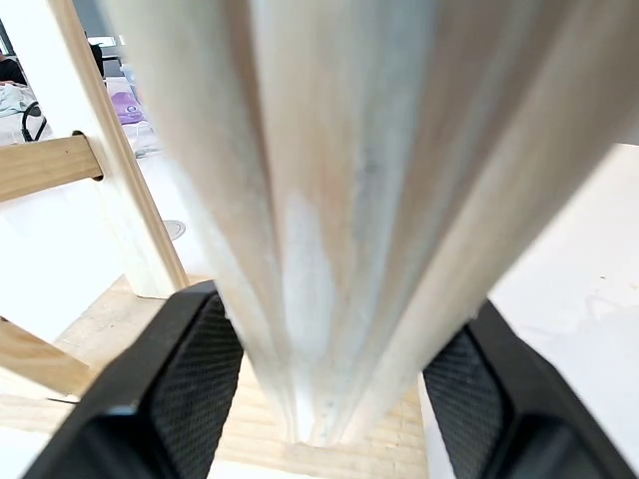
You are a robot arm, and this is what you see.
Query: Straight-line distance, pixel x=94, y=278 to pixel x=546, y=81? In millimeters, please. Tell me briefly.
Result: 363 mm
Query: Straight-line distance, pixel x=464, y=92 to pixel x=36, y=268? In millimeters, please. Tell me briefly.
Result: 423 mm
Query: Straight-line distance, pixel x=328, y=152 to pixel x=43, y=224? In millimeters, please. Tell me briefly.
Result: 519 mm
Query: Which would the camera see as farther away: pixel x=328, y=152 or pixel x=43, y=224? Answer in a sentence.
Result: Pixel x=43, y=224, it's more distant.
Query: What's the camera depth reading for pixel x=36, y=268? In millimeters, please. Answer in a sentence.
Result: I'd say 314 mm.
